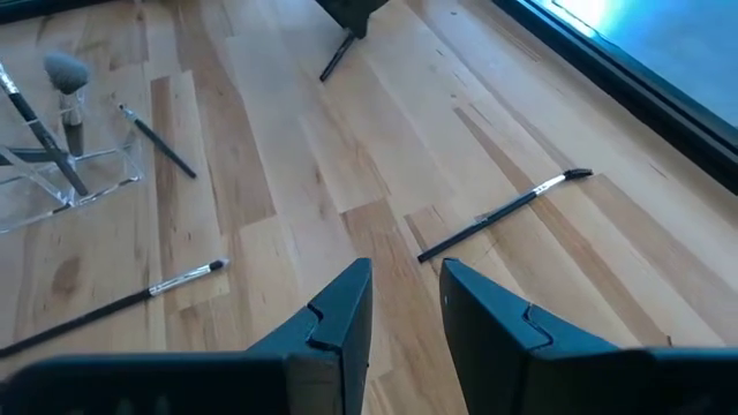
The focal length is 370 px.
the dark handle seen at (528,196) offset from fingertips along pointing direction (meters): 0.172
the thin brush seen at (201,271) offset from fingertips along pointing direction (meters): 0.132
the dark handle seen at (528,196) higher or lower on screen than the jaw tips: higher
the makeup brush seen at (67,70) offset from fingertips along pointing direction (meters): 0.140
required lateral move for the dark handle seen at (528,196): right
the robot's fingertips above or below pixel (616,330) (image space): above
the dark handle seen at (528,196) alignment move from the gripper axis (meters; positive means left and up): (-0.104, -0.035)
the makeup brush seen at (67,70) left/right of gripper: left
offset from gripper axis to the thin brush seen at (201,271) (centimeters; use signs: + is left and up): (13.4, -7.7)
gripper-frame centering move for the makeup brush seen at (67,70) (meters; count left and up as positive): (0.197, 0.055)
